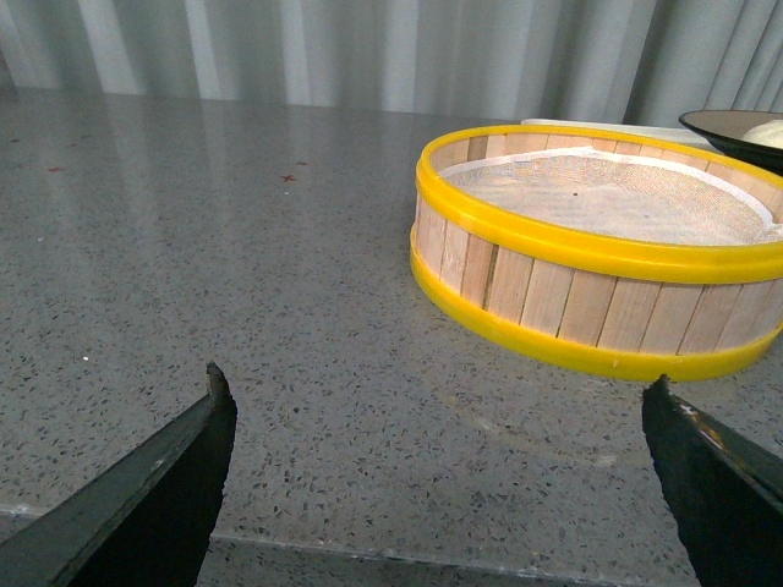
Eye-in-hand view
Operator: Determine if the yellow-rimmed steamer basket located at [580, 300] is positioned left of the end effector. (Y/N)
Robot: N
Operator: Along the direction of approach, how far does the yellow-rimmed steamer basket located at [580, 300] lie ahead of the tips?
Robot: 10.8 cm
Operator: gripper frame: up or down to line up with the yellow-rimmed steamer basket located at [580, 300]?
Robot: down
